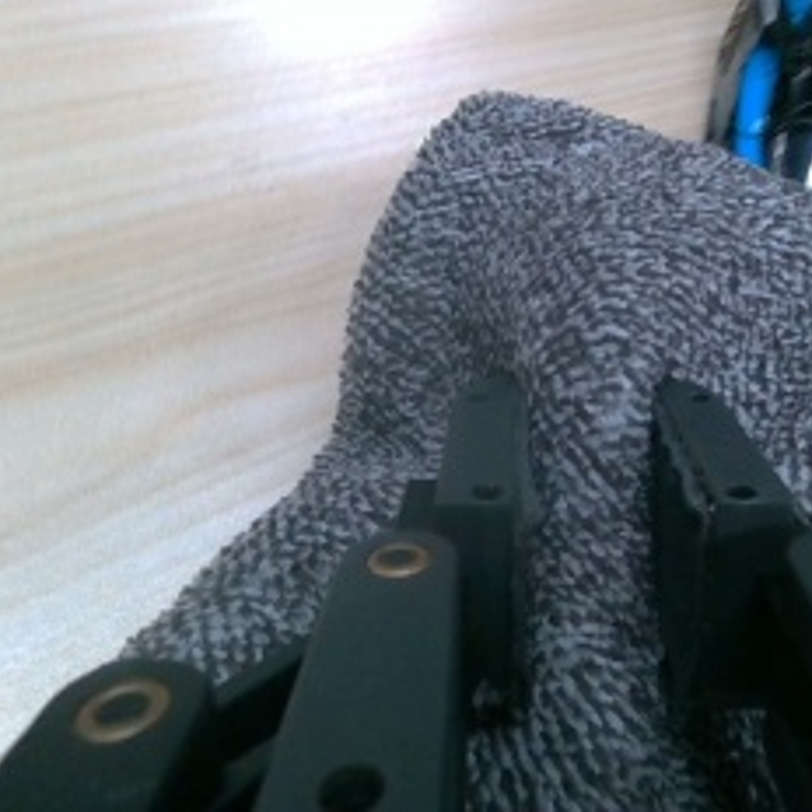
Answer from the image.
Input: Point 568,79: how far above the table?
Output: 0.0 centimeters.
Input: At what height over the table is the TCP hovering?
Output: 4.6 centimeters.
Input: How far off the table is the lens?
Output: 14.8 centimeters.
